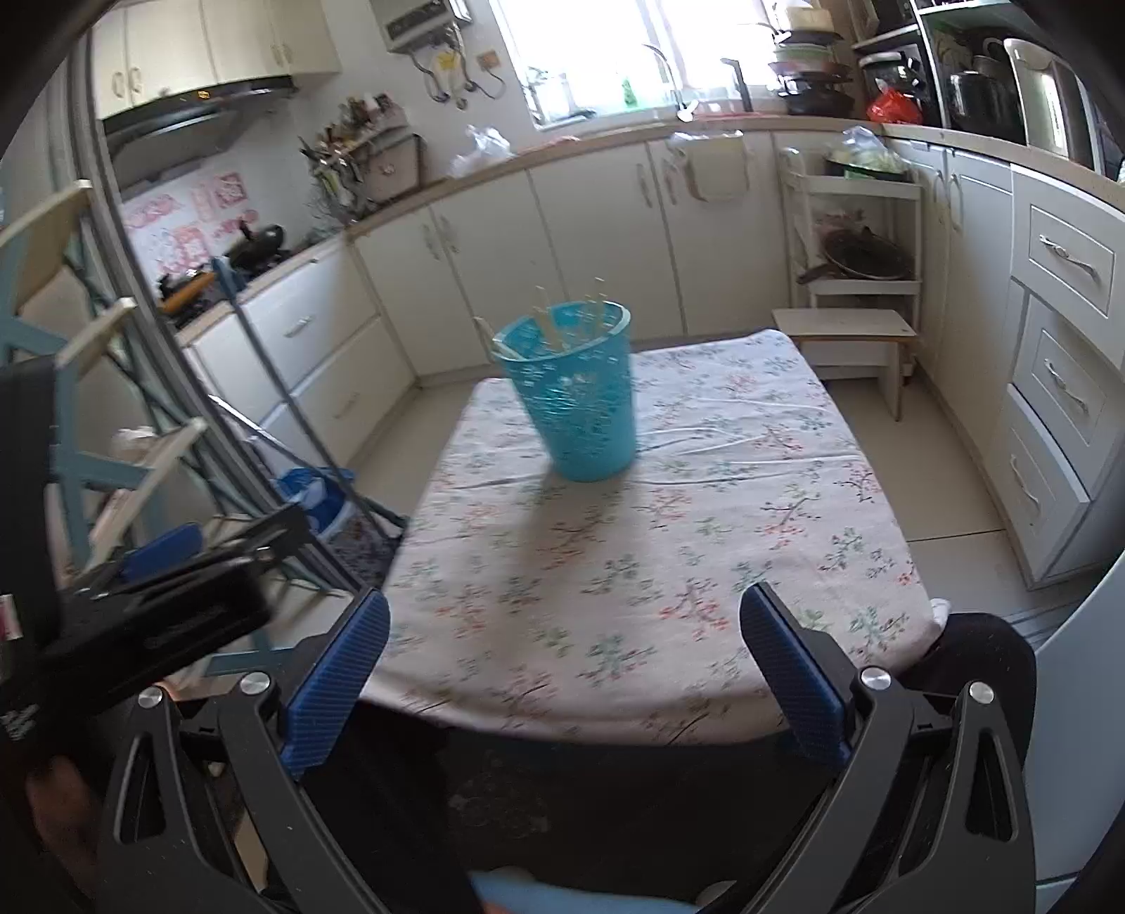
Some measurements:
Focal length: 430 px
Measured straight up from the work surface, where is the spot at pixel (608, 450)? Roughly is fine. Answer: Roughly 3 cm.
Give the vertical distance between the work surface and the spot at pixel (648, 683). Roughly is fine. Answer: Roughly 0 cm.
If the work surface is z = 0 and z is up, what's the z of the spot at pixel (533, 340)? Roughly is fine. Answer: Roughly 13 cm.
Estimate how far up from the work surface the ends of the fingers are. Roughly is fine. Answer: Roughly 20 cm.
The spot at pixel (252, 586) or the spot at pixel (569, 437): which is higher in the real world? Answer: The spot at pixel (252, 586).
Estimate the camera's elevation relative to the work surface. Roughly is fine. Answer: Roughly 30 cm.
